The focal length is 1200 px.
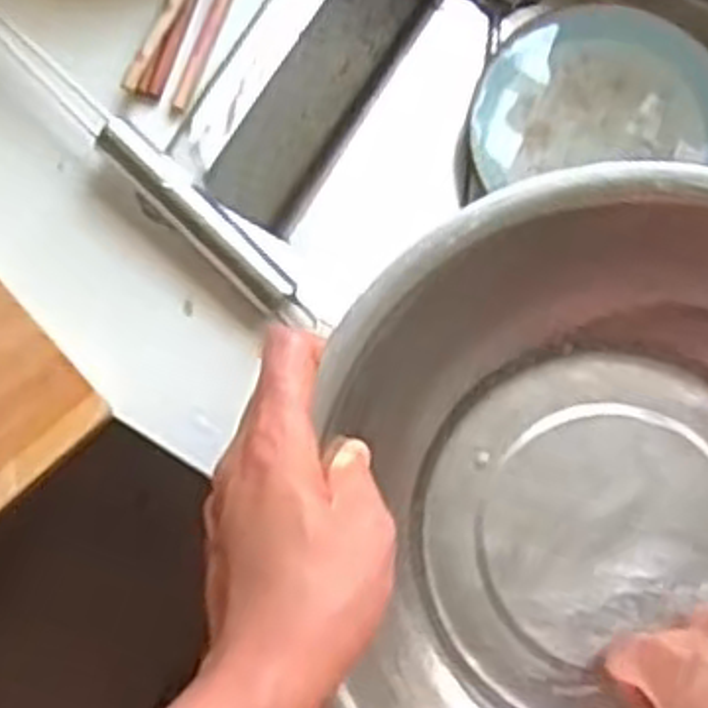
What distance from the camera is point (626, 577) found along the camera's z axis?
1.789 ft

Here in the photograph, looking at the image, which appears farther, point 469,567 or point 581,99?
point 581,99

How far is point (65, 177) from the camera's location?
0.576m

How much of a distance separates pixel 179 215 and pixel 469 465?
177 mm

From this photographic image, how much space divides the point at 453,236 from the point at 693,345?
0.140 metres

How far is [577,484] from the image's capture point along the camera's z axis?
1.825ft

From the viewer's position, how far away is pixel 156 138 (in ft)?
1.901

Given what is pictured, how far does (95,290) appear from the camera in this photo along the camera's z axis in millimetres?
576

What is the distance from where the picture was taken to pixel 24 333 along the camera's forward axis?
1.787 ft

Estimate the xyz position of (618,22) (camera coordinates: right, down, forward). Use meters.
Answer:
(0.170, -0.215, 0.790)

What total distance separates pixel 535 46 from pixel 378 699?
449 mm

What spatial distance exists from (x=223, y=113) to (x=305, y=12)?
68mm

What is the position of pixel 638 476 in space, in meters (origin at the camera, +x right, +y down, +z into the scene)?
(0.128, 0.055, 0.560)

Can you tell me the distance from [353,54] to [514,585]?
342 mm

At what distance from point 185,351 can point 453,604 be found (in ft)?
0.555

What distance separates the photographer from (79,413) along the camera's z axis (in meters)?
0.541

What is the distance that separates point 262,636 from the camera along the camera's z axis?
0.412 metres

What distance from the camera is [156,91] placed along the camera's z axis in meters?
0.582

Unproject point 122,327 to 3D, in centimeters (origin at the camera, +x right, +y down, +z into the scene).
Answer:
(-11.2, -1.3, 57.3)

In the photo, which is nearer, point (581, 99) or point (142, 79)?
point (142, 79)
